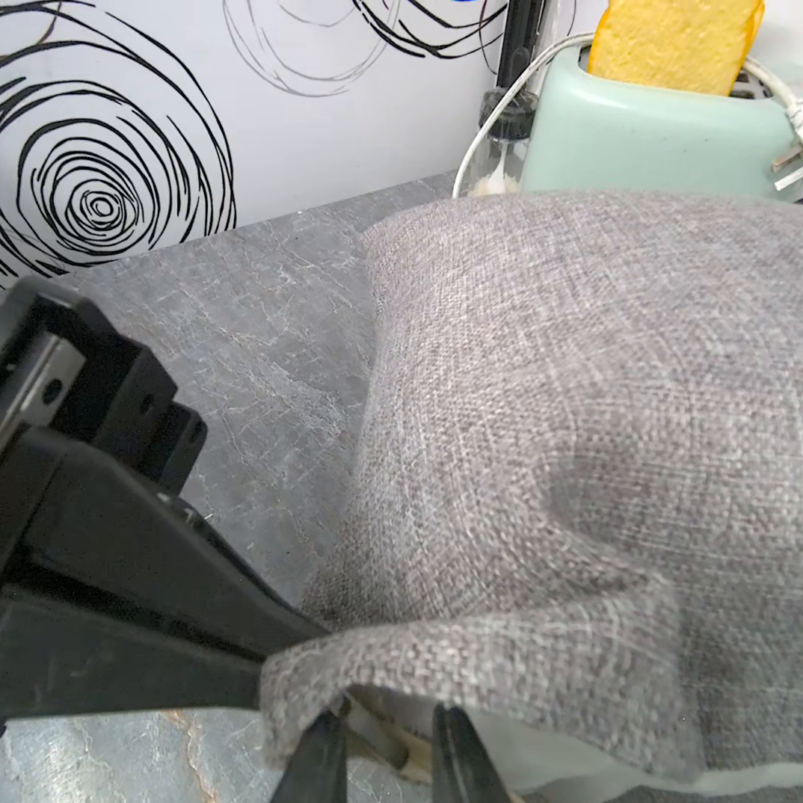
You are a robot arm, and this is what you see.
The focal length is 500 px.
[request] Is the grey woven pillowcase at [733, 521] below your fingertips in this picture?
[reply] no
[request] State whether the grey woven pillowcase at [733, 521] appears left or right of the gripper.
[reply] right
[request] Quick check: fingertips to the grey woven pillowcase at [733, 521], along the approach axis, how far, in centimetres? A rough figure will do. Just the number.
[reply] 3
